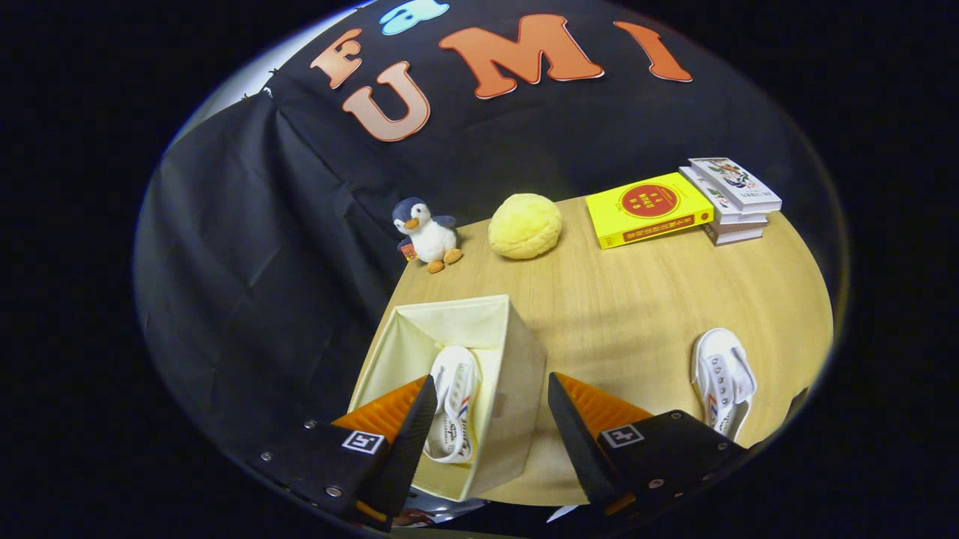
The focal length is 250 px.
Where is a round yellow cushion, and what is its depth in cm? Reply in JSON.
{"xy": [524, 224], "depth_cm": 44.5}
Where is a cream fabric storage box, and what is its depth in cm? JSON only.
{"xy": [517, 360], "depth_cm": 24.0}
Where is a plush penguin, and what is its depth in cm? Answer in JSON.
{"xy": [428, 233], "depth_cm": 56.9}
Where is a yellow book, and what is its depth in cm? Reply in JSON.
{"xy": [647, 208], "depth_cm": 38.4}
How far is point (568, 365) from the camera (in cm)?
32.8
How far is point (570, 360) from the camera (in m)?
0.331
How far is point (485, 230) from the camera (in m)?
0.644
